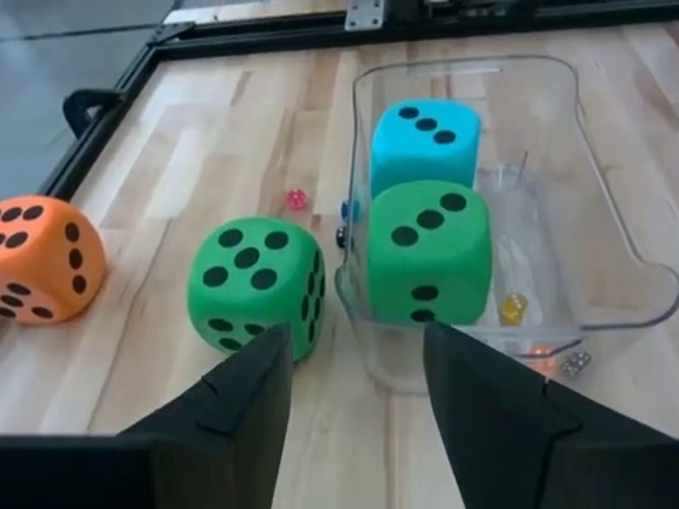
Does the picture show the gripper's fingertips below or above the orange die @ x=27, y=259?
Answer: below
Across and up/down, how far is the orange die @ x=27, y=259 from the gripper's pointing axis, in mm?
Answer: left by 226 mm, then down by 60 mm
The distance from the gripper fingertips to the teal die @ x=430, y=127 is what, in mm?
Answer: 282 mm
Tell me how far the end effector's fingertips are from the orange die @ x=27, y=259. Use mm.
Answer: 319 mm
